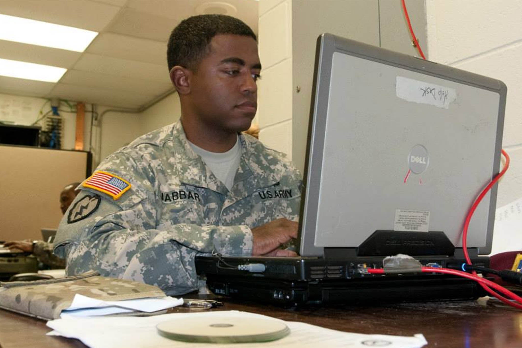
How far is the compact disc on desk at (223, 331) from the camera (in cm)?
48.5
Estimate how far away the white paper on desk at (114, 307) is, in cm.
63.5
